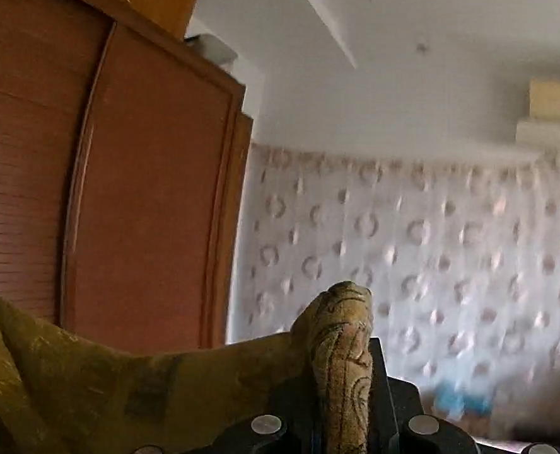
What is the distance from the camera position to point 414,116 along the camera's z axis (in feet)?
7.28

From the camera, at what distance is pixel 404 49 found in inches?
90.53

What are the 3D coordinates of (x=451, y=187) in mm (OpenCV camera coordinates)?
(956, -236, 2099)

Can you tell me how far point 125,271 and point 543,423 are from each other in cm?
227.9

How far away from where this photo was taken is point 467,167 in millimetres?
2066

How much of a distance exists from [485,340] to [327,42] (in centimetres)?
200.9

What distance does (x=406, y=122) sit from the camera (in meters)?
2.24

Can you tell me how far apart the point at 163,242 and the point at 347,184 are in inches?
49.67

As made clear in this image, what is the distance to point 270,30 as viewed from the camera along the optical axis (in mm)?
2236

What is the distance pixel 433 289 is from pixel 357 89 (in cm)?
131.3

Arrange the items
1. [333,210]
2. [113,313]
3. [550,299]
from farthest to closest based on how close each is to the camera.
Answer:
[333,210] > [550,299] > [113,313]

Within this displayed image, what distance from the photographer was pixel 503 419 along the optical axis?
1827 mm

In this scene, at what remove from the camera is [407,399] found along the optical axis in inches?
3.43

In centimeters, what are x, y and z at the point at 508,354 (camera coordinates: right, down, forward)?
(125.8, 71.0, 187.5)

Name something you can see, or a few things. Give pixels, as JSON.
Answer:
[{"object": "cloth", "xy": [94, 389]}]

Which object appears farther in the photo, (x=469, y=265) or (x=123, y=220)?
(x=469, y=265)

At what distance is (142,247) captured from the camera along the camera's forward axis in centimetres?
134.6

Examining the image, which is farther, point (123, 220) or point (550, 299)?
point (550, 299)
